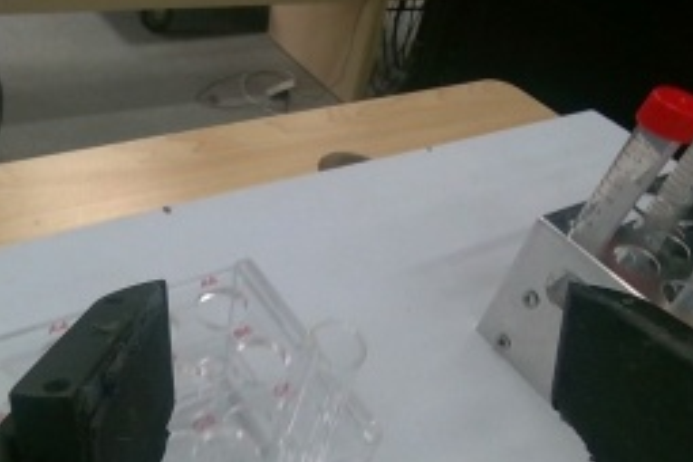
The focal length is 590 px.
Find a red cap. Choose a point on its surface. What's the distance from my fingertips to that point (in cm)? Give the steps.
Where the fingertips would meet: at (356, 322), depth ≈ 11.2 cm
Red cap: at (675, 112), depth ≈ 20.6 cm
Ahead = object depth − fingertip depth = 20.6 − 11.2 = 9.4 cm
Right of the fingertips ≈ 12.1 cm
Down from the fingertips ≈ -7.2 cm
Distance = √(ahead² + right² + down²) = √(9.4² + 12.1² + (-7.2)²) = 16.9 cm
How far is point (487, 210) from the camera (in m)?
0.381
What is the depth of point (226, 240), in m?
0.319
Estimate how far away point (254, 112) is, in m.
1.800
